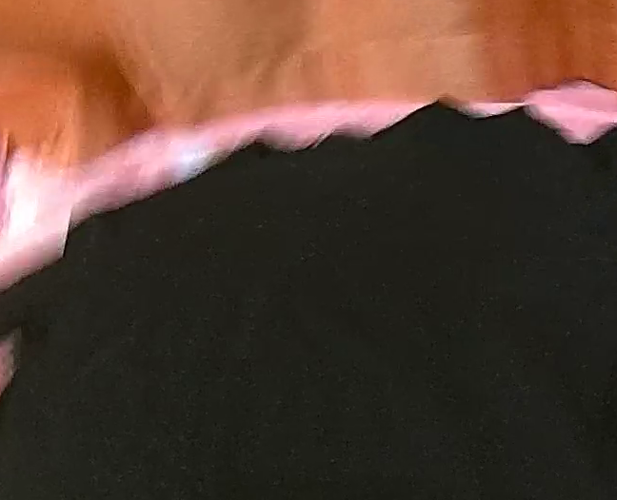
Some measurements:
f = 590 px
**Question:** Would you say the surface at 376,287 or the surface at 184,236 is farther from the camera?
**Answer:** The surface at 184,236

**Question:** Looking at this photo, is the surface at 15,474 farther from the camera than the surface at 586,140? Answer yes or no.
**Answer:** No

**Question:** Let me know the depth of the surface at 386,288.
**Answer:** Around 296 millimetres

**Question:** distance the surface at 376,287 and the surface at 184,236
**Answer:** Around 169 millimetres

